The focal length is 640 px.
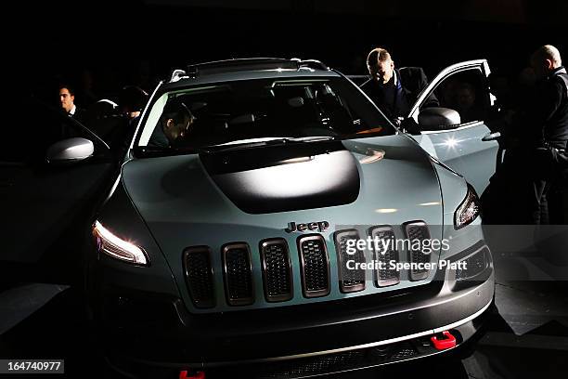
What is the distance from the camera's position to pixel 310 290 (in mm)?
2529

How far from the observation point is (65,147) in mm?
3768

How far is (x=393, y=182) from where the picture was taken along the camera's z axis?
2.86 metres

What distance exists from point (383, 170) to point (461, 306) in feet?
2.37

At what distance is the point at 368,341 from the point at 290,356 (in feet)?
1.03

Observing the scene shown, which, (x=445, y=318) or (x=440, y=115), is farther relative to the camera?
(x=440, y=115)

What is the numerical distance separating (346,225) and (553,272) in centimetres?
265

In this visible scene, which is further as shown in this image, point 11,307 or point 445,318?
point 11,307

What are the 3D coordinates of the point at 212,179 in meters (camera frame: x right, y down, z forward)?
(-0.33, -0.04, 2.95)

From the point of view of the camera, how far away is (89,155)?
386 cm

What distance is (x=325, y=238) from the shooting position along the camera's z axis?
254cm

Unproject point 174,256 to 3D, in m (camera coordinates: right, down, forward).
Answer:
(-0.44, 0.27, 2.55)

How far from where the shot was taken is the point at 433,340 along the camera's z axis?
102 inches

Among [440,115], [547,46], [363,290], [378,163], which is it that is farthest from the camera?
[547,46]

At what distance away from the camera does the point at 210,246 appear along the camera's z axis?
8.33ft

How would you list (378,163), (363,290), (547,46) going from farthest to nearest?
1. (547,46)
2. (378,163)
3. (363,290)

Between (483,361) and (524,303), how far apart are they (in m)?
0.97

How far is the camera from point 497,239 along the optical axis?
211 inches

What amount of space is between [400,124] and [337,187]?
166cm

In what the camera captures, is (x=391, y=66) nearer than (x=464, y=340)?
No

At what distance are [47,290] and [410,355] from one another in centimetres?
315

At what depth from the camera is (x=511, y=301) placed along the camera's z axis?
4.14 metres

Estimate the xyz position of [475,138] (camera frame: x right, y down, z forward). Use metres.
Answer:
(1.38, -0.36, 4.61)
